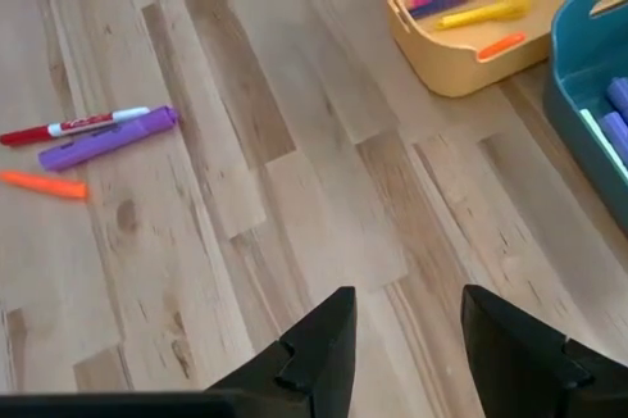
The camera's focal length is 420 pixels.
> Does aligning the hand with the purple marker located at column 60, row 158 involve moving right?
no
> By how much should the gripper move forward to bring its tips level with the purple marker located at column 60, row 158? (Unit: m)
approx. 0.260 m
